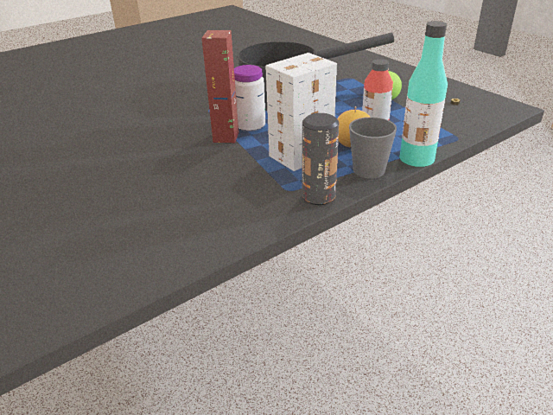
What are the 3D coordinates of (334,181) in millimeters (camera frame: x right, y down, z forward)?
(89, -39, 783)

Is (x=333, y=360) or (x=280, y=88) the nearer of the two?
(x=280, y=88)

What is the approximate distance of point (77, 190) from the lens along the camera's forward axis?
2.788 feet

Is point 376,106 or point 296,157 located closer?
point 296,157

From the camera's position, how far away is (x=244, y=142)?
3.192 feet

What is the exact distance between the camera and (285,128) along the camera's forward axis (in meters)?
0.852

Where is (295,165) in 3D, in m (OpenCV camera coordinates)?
(0.033, -0.071, 0.876)

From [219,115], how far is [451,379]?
1038 mm

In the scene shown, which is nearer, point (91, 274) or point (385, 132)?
point (91, 274)

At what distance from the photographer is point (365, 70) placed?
126.7 cm

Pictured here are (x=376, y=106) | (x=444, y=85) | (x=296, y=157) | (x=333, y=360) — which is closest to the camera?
(x=444, y=85)

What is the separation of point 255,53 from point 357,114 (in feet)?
1.204

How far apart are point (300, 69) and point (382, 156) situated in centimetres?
19.0

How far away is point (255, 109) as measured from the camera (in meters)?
0.980

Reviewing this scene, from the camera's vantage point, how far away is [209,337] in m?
1.619

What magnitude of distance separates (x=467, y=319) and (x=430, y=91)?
1.073 m

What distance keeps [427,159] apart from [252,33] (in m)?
0.870

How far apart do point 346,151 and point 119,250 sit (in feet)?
1.436

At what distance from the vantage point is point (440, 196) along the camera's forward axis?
87.78 inches

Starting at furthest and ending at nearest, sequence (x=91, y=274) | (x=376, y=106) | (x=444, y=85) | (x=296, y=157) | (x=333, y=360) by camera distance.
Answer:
1. (x=333, y=360)
2. (x=376, y=106)
3. (x=296, y=157)
4. (x=444, y=85)
5. (x=91, y=274)

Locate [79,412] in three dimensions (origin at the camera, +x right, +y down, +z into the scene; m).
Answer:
(-0.540, 0.564, 1.413)

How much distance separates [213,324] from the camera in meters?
1.663

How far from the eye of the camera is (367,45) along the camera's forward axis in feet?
3.595
